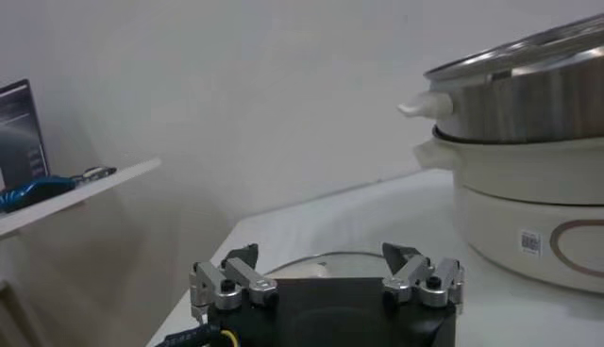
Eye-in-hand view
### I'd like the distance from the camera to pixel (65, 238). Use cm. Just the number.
87.9

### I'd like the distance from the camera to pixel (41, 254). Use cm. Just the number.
90.6

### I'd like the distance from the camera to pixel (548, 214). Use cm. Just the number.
26.6

